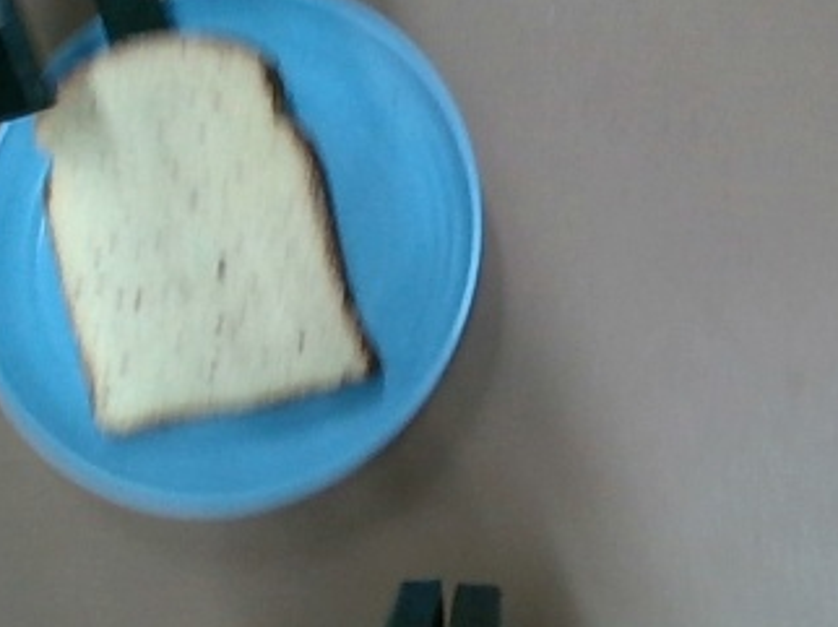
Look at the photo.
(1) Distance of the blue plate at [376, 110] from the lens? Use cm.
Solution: ~37.8 centimeters
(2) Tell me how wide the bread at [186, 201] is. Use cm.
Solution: ~10.5 centimeters
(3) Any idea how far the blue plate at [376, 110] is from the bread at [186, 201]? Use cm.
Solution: ~7.7 centimeters
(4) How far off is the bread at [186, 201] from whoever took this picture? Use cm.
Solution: ~36.9 centimeters
